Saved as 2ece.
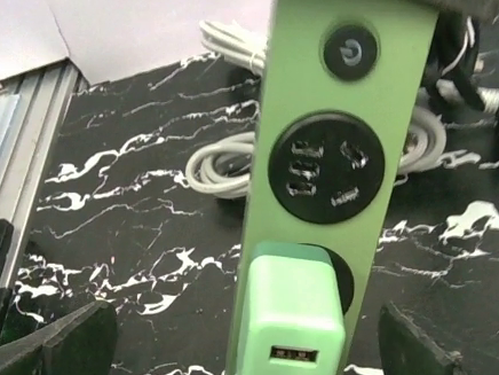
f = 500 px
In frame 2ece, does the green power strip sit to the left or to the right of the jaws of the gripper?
Right.

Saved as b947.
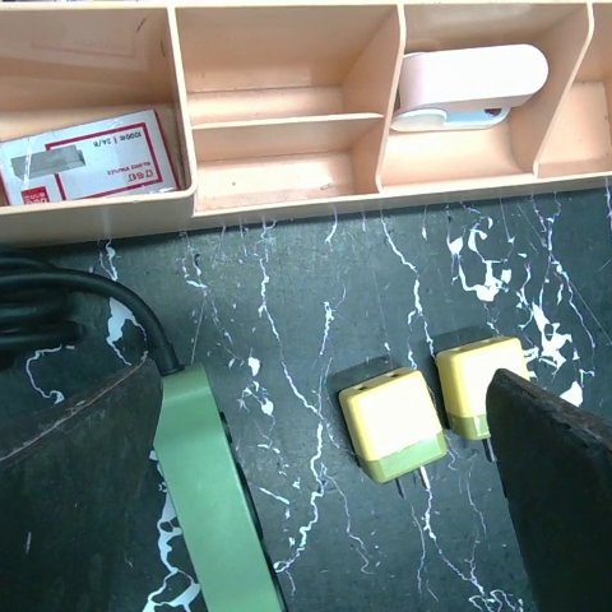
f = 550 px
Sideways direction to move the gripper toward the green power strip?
Left.

